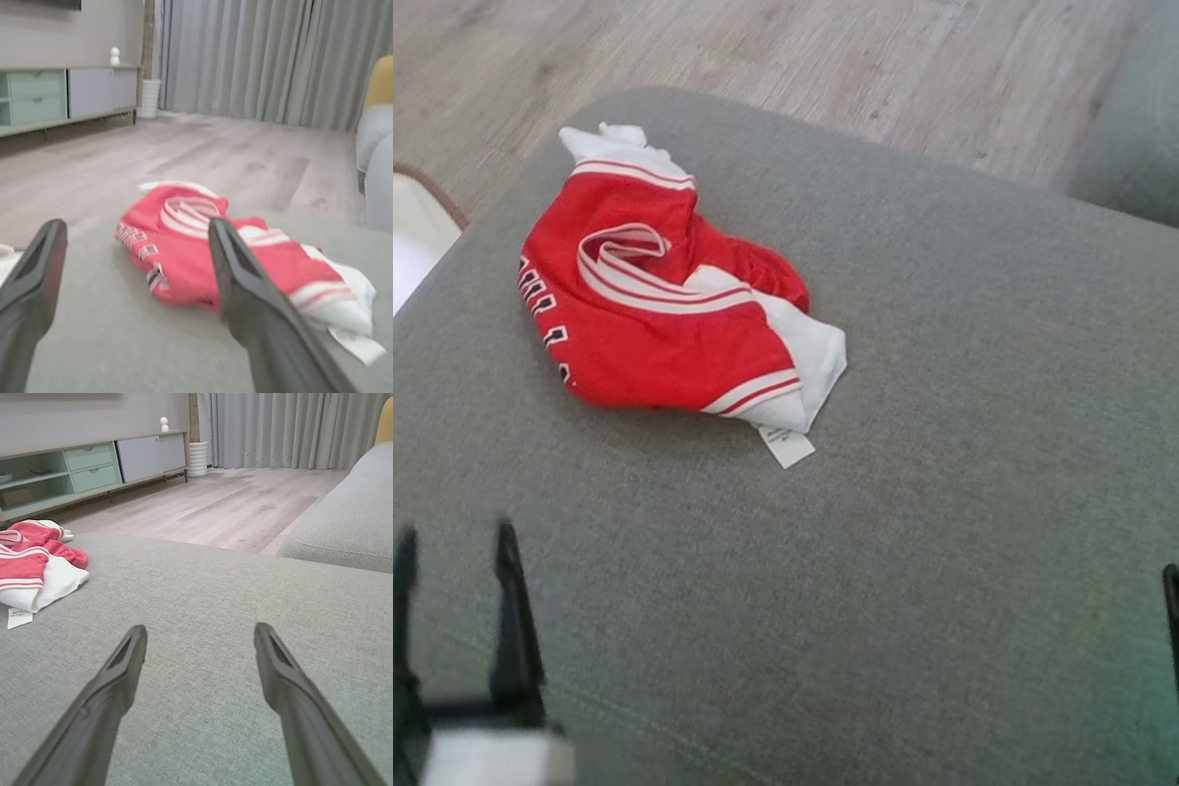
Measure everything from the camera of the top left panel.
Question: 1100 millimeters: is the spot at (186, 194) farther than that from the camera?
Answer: no

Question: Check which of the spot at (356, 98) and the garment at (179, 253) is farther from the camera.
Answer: spot at (356, 98)

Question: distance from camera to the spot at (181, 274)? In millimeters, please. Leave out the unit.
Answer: 304

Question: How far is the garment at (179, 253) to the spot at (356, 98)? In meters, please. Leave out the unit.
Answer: 3.600

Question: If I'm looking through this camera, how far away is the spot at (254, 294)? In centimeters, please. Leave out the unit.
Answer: 7.7

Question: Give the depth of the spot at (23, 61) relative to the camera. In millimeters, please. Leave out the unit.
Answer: 2264

